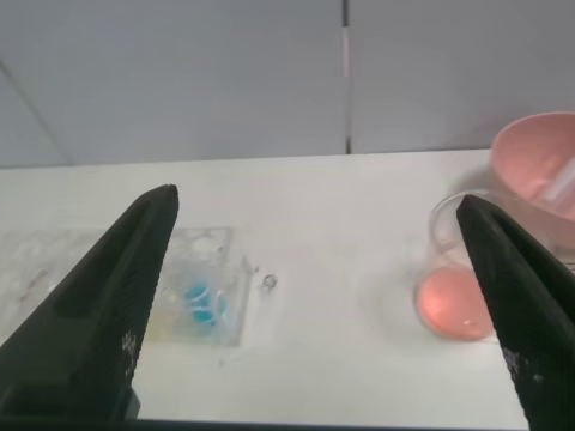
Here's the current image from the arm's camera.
camera proximity pixel (325, 86) vs pixel (464, 315)	Pixel (464, 315)
camera range to pixel (567, 213)	15 in
measured depth of pixel (437, 55)	16 in
depth at pixel (465, 47)	15 in
pixel (437, 55) / pixel (284, 225) distance	9 in
